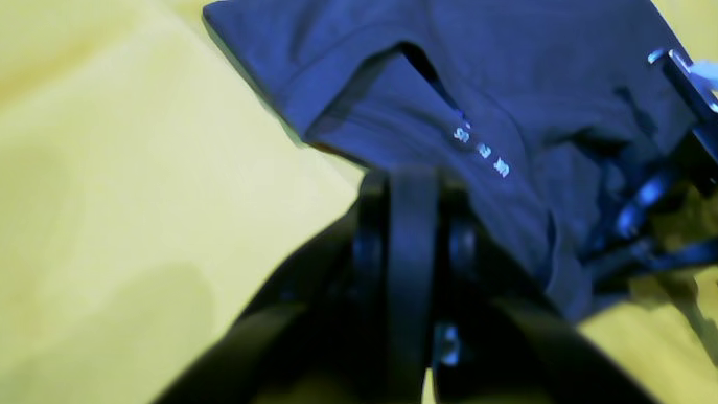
[request] What is the distance between the spot at [38, 160] and the spot at [470, 9], measured point to point, in centimetres? A rough figure will do.
[reply] 26 centimeters.
[request] Would you say the spot at [155, 173] lies more than 14 centimeters from where the camera is? True or false?
[reply] True.
[request] How far is the spot at [240, 260] to the spot at [693, 321], in centimetres? A rough figure will do.
[reply] 28 centimeters.
[request] distance from camera to the spot at [693, 321], in centimetres? A rough figure will do.
[reply] 34 centimeters.
[request] Between the spot at [155, 173] and the spot at [476, 21], what's the distance, in centimetres? A rough figure will do.
[reply] 22 centimeters.
[request] depth check: the spot at [470, 9] vs the spot at [240, 260], which is farther
[reply] The spot at [470, 9].
